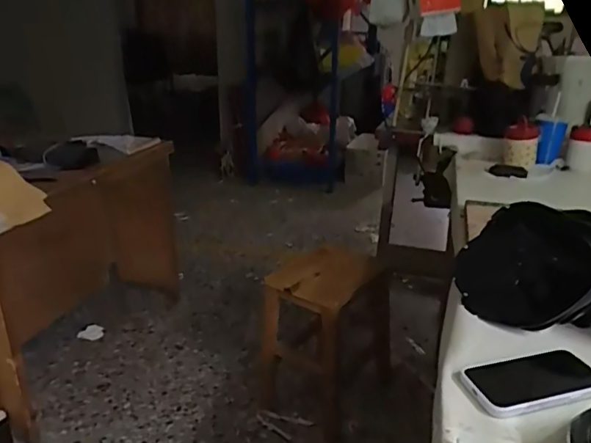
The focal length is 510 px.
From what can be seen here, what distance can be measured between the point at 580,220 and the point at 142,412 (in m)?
1.33

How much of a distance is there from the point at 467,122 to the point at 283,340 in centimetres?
100.4

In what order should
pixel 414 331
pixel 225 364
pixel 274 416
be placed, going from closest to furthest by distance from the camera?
pixel 274 416, pixel 225 364, pixel 414 331

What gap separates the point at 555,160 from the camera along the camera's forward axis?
1595mm

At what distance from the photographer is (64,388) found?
1651mm

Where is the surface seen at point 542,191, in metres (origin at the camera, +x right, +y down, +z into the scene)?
(0.710, -0.085, 1.471)

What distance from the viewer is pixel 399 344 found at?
2.01 metres

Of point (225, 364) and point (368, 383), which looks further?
point (225, 364)

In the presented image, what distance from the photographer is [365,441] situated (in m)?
1.64

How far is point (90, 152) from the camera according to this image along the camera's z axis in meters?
1.55

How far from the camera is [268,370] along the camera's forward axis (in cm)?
162.4

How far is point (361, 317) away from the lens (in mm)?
1541

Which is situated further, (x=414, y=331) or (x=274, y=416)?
(x=414, y=331)

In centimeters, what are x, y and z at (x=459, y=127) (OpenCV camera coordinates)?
(59.3, -33.7, 184.7)

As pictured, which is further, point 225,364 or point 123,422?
point 225,364

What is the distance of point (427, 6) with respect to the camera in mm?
1715

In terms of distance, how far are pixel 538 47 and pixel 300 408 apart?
144.2 cm

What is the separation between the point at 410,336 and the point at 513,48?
3.674 feet

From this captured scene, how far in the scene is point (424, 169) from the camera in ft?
6.36

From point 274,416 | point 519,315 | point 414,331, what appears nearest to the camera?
point 519,315

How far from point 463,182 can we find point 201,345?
1.11 m

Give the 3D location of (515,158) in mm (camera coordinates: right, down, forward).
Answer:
(682, -197, 1588)

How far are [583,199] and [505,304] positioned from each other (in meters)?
0.87
